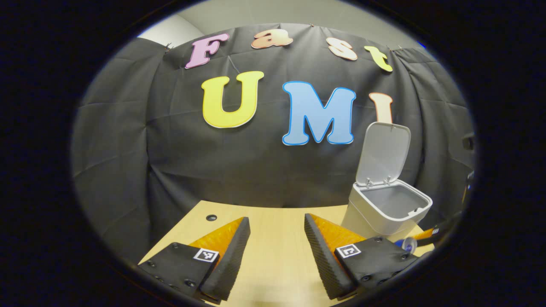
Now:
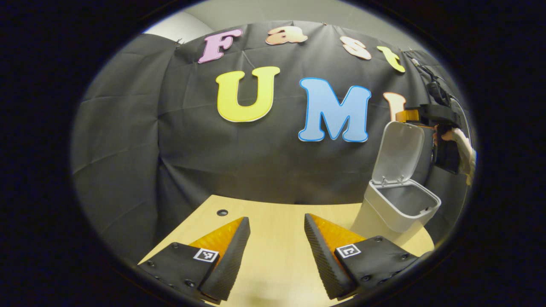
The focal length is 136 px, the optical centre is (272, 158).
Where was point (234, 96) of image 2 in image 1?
[219, 102]
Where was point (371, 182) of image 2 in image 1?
[355, 185]
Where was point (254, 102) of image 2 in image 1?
[238, 108]
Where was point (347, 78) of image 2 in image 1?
[331, 80]
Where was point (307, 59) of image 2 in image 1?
[291, 62]
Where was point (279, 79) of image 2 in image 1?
[264, 84]
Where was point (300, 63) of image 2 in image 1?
[284, 67]
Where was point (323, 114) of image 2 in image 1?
[307, 118]
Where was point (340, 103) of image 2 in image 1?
[324, 106]
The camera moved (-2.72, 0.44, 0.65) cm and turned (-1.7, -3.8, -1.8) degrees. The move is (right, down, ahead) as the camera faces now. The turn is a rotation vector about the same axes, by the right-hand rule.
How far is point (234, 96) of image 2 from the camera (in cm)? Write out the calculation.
Match in image 1: (219, 102)
Lens distortion: too large to triangulate
Estimated depth ≈ 56.6 cm
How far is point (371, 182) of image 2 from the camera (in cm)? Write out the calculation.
Match in image 1: (355, 185)
Lens distortion: too large to triangulate
Estimated depth ≈ 32.4 cm
